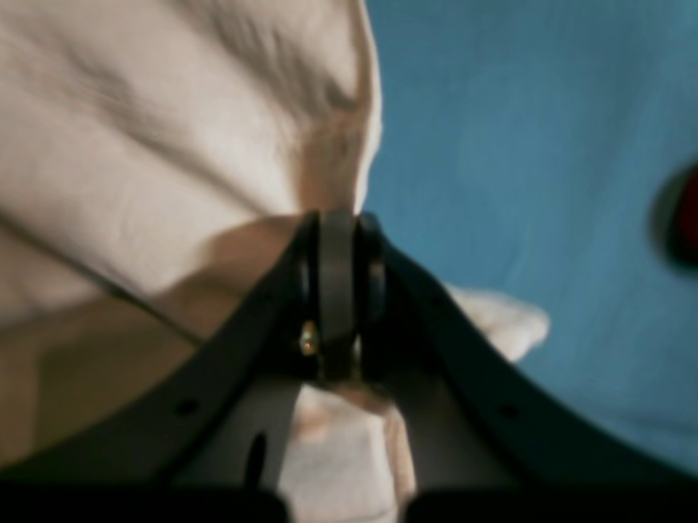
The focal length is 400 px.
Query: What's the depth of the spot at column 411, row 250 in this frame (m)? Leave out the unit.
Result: 0.149
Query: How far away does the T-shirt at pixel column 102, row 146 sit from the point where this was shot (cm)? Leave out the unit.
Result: 13.3
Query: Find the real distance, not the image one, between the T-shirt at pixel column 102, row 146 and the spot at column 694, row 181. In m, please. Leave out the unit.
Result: 0.212
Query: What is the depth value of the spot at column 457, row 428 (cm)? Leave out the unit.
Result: 6.2
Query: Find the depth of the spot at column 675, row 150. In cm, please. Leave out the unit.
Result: 14.5
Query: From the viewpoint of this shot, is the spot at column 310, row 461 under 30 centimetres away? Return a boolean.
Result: true
